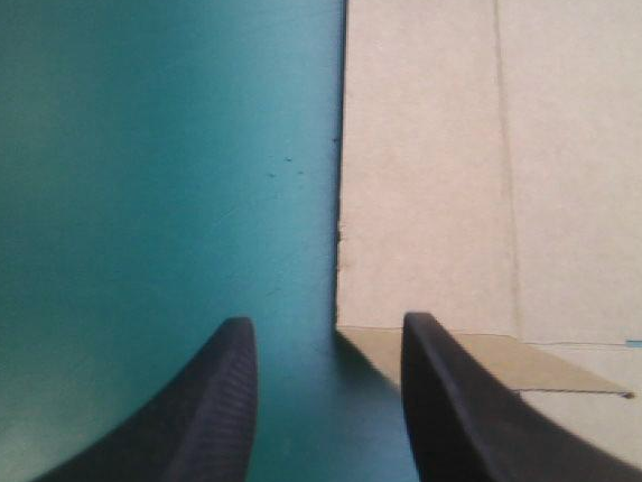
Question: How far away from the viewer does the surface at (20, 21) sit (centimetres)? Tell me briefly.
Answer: 31.7 centimetres.

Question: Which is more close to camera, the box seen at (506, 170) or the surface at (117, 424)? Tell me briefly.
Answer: Looks like the surface at (117, 424).

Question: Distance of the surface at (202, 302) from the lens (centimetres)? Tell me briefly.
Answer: The surface at (202, 302) sits about 28.0 centimetres away.

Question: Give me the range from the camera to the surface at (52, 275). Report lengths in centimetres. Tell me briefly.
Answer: 28.0 centimetres from the camera.

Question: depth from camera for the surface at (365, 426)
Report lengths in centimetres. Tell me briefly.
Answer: 27.0 centimetres from the camera.

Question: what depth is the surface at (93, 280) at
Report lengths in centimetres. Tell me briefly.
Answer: Its depth is about 28.0 centimetres.

